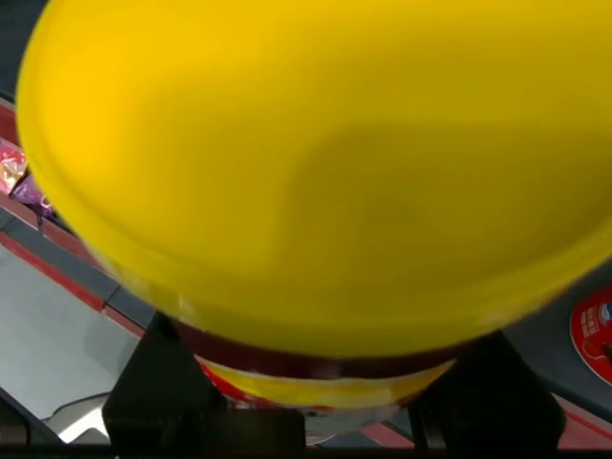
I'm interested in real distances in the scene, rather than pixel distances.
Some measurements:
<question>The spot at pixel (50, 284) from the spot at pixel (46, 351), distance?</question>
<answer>My estimate is 0.194 metres.</answer>
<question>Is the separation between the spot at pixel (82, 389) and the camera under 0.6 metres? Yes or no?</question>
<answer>no</answer>
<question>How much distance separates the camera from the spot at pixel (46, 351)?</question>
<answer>1.130 metres.</answer>
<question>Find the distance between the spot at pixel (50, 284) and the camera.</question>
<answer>Approximately 1.200 metres.</answer>
